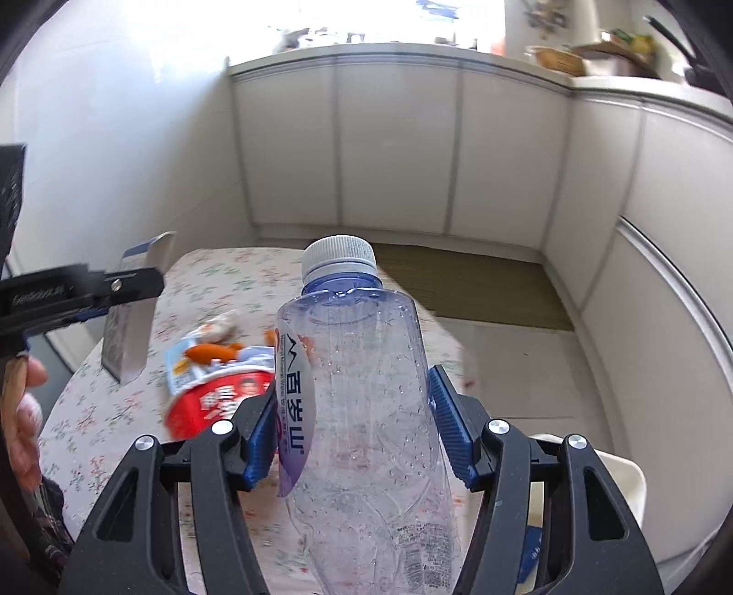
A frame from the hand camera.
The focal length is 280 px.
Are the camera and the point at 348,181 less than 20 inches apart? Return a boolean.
False

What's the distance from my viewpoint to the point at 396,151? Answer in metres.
0.840 metres.

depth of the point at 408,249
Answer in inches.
42.8 inches.

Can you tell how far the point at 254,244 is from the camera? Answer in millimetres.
1174 millimetres.

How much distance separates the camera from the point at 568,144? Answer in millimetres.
651 millimetres.

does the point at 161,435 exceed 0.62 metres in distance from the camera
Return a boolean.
False

